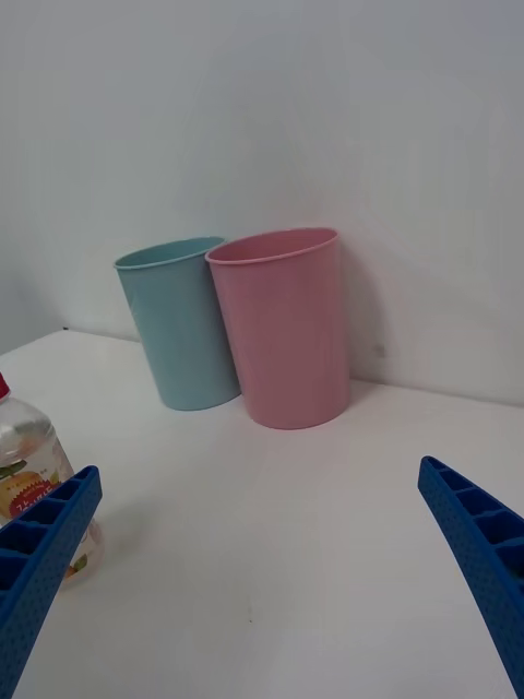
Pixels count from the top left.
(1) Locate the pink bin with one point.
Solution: (284, 329)
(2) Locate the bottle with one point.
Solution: (26, 459)
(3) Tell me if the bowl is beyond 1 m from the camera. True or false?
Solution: Not in the image
